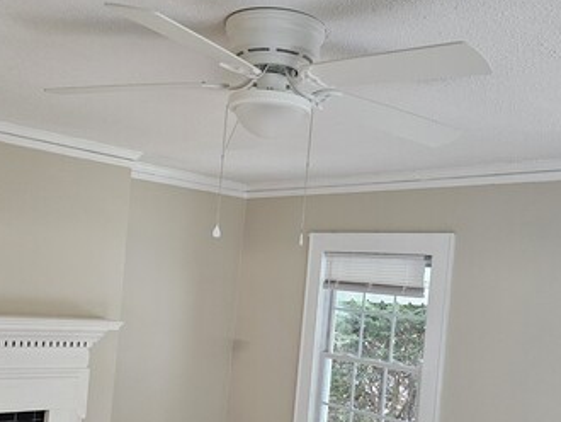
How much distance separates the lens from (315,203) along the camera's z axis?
466 cm

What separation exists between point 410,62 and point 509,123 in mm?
1358

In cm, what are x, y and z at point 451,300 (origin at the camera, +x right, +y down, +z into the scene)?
(92, 48, 380)

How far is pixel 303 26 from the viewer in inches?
73.3

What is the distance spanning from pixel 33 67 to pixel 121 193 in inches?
63.4

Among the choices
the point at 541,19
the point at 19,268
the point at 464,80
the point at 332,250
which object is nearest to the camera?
the point at 541,19

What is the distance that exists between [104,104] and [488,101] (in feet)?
5.09

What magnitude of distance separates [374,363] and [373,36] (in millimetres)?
2629

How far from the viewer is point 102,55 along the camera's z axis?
2.33 m

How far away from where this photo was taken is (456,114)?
2740 mm

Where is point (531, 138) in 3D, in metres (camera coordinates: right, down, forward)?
(1.05, -0.30, 3.03)

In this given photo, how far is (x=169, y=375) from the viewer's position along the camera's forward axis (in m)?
4.70

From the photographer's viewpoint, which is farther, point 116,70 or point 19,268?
point 19,268

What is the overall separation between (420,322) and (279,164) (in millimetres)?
1209

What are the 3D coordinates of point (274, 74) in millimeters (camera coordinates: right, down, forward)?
(-15, -346, 1873)

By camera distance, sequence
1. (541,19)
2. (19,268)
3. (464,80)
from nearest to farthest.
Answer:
1. (541,19)
2. (464,80)
3. (19,268)

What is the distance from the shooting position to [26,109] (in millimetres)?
3291

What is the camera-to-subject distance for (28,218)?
3755mm

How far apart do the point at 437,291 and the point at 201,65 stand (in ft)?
6.82

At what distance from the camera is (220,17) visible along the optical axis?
192 cm

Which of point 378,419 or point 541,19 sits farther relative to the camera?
point 378,419

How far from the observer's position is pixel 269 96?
183 cm

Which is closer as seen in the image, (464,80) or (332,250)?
(464,80)
